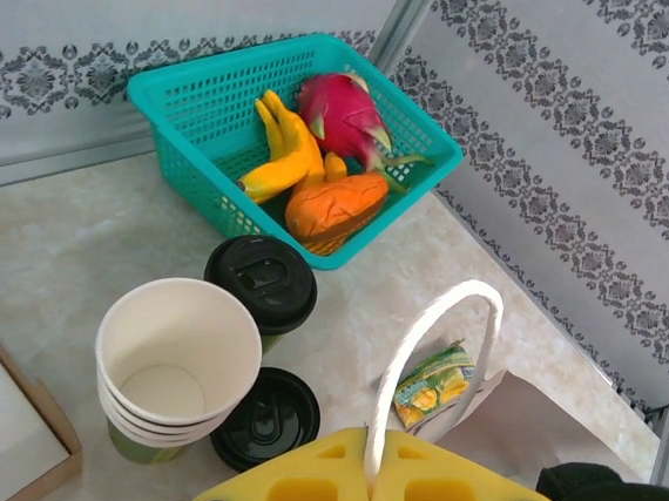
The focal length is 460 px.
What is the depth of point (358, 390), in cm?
48.0
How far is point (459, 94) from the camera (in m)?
0.731
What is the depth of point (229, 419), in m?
0.378
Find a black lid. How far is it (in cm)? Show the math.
Pixel: (268, 413)
Endpoints: (236, 471), (304, 382)
Span in the image = sqrt((304 - 236)^2 + (471 - 382)^2) = 112 px
True span: about 9.0 cm
Distance = focal length * true span / span in the image = 460 * 9.0 / 112 = 37.0 cm
